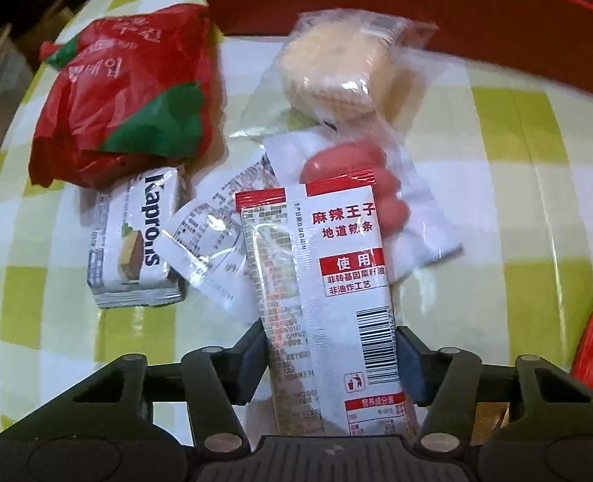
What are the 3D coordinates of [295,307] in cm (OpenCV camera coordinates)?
(-0.1, 2.6, 14.2)

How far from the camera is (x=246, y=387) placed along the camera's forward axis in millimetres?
108

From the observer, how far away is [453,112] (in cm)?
18.8

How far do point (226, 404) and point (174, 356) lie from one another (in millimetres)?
112

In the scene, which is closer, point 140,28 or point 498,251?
point 498,251

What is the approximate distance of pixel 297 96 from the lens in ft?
0.558

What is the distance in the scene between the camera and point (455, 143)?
0.597 feet

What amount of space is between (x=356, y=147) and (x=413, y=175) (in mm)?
33

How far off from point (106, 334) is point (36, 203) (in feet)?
0.418

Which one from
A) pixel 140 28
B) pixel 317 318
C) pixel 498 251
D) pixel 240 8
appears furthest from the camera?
pixel 240 8

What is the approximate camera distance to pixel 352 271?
0.140 meters

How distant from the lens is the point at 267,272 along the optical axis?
0.478 ft

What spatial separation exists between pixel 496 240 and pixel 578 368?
0.251 ft

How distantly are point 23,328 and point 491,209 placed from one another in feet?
0.982

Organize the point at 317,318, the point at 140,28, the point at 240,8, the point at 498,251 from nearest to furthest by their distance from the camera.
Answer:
the point at 317,318
the point at 498,251
the point at 140,28
the point at 240,8

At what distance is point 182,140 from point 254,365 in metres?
0.123

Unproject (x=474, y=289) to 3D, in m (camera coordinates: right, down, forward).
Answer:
(0.083, 0.023, 0.157)

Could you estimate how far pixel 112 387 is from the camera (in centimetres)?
8.1

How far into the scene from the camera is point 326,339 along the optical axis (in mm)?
138

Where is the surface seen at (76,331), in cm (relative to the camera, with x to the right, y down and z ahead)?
(-13.4, 5.2, 18.8)

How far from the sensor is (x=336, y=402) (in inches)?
5.28

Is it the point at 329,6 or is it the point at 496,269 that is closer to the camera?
the point at 496,269

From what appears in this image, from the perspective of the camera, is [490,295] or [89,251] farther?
[89,251]
